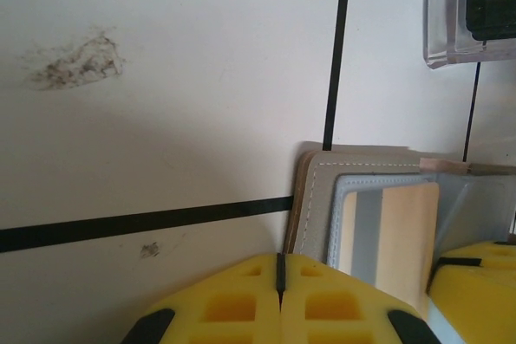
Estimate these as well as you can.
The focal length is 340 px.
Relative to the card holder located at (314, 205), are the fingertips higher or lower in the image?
lower
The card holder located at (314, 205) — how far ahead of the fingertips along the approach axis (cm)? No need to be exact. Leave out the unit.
1
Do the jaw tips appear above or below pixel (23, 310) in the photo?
above
